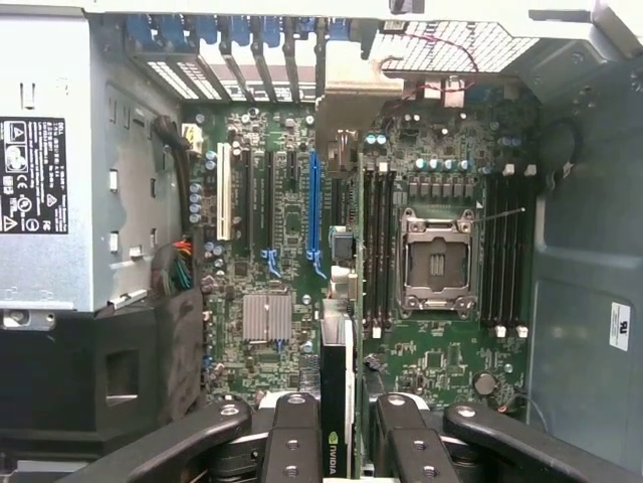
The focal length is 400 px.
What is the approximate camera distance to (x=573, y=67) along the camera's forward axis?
0.862 ft

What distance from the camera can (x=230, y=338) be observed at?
1.223ft

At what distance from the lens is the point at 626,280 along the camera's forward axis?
0.259 metres

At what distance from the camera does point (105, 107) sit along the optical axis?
23.5cm

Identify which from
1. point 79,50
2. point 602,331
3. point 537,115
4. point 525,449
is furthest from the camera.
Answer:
point 537,115

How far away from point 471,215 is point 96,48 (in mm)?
316

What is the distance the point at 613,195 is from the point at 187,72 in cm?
31.4

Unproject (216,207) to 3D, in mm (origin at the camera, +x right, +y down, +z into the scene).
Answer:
(-96, -35, 365)

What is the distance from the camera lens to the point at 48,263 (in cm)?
22.1

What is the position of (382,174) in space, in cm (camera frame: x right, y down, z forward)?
(5.5, -6.4, 35.5)

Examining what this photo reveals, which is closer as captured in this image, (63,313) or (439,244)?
(63,313)

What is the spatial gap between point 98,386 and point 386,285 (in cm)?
24.0

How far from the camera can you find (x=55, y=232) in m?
0.220

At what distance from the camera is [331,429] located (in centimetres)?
12.0

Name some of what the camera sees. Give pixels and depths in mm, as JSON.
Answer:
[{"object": "gpu", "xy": [335, 387], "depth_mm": 123}]

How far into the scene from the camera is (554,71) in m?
0.279

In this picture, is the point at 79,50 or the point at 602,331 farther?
the point at 602,331

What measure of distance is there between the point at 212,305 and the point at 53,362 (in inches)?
6.14
